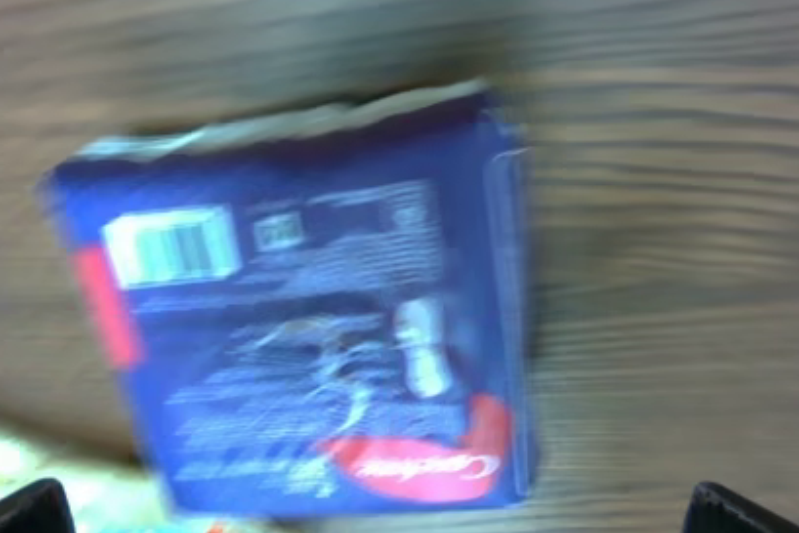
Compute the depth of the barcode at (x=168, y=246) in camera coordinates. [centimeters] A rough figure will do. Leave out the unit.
17
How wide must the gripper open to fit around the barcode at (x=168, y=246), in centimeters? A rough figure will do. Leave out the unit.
2
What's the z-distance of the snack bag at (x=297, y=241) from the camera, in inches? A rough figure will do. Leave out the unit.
6
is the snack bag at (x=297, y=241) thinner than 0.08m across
Nope
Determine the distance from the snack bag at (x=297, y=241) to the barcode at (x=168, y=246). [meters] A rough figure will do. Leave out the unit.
0.04
